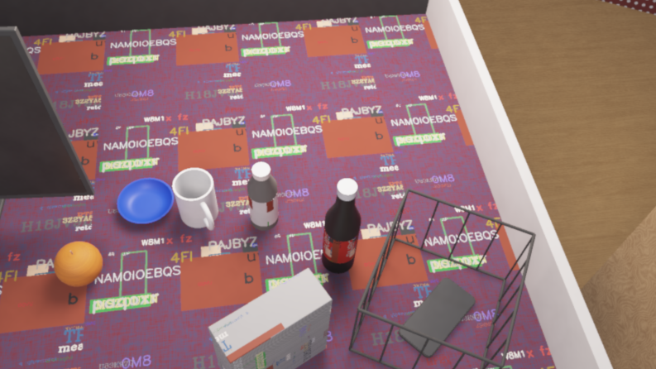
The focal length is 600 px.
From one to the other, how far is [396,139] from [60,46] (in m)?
0.789

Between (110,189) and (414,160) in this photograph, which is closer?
(110,189)

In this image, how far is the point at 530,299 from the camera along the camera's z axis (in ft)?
3.532

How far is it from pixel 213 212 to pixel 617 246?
156.6 centimetres

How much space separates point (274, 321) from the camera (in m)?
0.824

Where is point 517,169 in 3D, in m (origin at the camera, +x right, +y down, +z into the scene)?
(0.342, -0.028, 1.083)

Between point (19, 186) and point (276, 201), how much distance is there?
1.417 ft

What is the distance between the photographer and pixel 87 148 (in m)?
1.222

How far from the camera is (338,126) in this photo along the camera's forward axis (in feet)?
4.232

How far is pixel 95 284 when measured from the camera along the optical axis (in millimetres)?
1053

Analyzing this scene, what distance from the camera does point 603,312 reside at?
1.483 meters

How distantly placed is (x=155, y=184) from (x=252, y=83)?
1.101 feet

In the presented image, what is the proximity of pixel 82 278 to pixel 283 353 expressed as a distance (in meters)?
0.373

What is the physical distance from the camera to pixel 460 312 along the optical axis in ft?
3.432

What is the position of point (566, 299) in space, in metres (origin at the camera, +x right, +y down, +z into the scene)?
(0.379, 0.184, 0.951)

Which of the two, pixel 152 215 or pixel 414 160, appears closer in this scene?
pixel 152 215

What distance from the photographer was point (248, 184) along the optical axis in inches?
41.32

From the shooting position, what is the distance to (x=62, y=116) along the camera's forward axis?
1267mm

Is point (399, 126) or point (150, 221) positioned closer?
point (150, 221)

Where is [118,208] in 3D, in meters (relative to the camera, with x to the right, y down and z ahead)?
(-0.386, 0.044, 1.121)

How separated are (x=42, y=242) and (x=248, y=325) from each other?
499 mm
